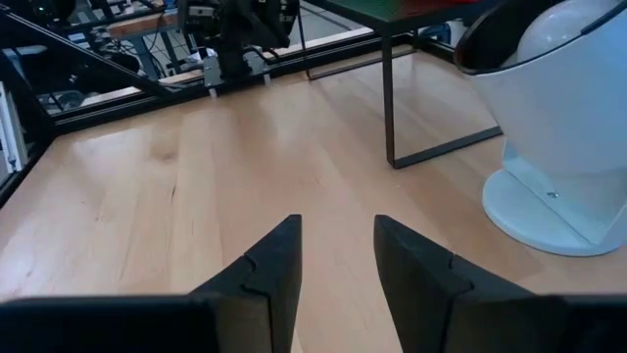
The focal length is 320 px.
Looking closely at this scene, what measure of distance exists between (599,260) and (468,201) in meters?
0.100

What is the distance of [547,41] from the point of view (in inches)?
7.61

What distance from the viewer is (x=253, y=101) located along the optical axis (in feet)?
1.843

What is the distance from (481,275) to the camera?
0.066 metres

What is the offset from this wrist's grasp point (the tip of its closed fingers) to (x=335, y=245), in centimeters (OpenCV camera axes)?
(1.0, 4.4, 17.4)

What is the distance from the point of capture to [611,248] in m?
0.229

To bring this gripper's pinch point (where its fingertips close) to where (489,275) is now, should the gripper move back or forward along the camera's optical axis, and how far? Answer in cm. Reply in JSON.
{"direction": "back", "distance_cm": 4.2}

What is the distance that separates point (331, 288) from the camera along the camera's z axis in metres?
0.250

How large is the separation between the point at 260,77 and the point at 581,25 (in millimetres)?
522

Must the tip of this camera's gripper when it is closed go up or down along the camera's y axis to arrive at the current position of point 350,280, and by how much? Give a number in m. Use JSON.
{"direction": "down", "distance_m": 0.066}

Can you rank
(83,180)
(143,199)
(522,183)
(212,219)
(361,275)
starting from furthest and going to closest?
(83,180) → (143,199) → (212,219) → (522,183) → (361,275)

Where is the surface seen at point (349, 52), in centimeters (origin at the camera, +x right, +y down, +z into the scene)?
(7.7, -25.2, 65.6)

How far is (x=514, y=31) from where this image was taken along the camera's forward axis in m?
0.232

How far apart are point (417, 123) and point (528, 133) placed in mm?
220

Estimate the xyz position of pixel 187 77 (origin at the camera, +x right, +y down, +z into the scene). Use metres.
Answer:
(-0.271, -0.210, 0.691)

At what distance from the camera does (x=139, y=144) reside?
1.638ft

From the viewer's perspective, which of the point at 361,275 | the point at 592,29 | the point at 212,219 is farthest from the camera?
the point at 212,219

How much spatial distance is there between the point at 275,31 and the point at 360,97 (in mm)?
166

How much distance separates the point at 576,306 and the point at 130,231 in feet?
1.249

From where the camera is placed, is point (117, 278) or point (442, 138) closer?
point (117, 278)

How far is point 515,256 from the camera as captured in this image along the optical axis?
0.246 meters

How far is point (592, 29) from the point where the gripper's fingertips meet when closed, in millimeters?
151

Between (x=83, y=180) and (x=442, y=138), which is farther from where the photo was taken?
(x=83, y=180)

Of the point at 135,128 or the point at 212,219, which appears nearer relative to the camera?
the point at 212,219

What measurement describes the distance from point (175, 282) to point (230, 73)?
0.446 meters

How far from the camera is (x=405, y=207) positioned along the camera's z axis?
1.007 feet

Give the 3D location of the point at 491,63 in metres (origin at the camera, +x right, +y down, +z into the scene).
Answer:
(0.129, -0.080, 0.228)
